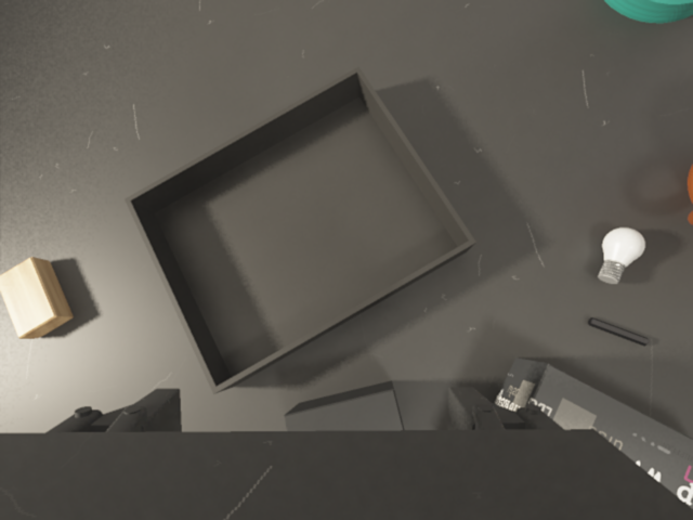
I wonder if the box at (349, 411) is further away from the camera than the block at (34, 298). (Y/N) N
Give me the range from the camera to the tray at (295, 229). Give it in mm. Roughly 283 mm
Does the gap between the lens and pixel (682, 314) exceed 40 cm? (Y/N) N
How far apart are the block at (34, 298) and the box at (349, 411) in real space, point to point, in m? Roughly 0.237 m
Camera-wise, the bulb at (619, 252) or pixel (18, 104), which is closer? The bulb at (619, 252)
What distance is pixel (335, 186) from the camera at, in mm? Roughly 286 mm
